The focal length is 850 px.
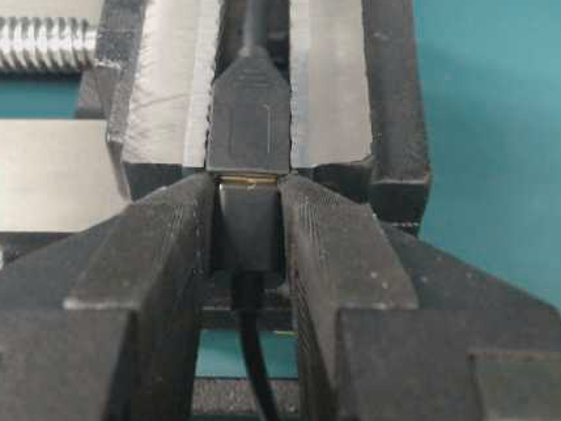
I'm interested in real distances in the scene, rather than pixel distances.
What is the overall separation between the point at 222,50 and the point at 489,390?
129 mm

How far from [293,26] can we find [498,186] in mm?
78

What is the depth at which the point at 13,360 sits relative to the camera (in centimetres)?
7.9

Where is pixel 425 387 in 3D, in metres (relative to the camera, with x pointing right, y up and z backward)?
(0.013, -0.016, -0.078)

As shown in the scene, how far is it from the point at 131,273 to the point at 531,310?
0.147 feet

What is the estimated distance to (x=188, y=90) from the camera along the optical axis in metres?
0.18

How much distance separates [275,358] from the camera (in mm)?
202

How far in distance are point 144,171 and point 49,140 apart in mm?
43

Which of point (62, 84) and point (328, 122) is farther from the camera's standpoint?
point (62, 84)

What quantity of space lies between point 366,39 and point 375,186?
1.60 inches

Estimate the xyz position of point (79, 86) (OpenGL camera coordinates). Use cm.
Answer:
(-5.8, 3.5, -24.1)

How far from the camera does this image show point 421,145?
0.18 metres

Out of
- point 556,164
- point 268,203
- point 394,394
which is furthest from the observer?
point 556,164

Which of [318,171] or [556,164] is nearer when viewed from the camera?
[318,171]

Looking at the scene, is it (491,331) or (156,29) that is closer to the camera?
(491,331)

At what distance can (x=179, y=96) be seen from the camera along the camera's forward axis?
6.98 inches

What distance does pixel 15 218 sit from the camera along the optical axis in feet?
0.61

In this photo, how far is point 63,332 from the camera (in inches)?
3.30

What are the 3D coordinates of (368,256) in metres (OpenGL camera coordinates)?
(0.011, -0.006, -0.106)

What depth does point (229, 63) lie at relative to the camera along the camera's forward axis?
187mm

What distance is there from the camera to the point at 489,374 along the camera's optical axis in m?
0.08

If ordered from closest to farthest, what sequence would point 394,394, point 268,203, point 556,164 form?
point 394,394
point 268,203
point 556,164

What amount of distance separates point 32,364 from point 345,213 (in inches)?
2.36
